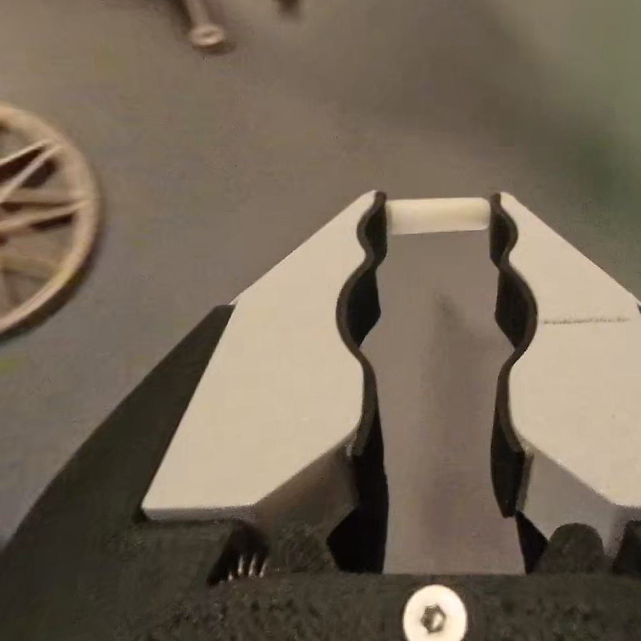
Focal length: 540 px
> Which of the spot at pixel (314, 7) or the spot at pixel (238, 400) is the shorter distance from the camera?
It's the spot at pixel (238, 400).
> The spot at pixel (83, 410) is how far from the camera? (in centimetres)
16.4 centimeters from the camera.
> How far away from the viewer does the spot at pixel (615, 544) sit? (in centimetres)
That's 6.2 centimeters.
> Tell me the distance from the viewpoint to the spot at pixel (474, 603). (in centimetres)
Somewhere near 5.3 centimeters.
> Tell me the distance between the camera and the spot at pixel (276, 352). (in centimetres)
It's roughly 9.0 centimeters from the lens.
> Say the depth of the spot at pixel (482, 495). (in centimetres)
17.5 centimeters, roughly.
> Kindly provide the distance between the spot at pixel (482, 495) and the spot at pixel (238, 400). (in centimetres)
I'd say 12.0 centimeters.
